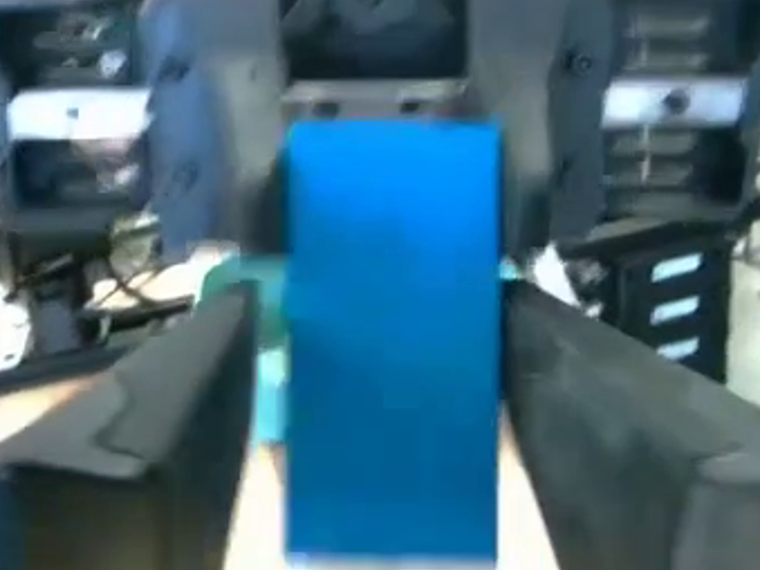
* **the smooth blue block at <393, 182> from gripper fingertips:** 22 mm
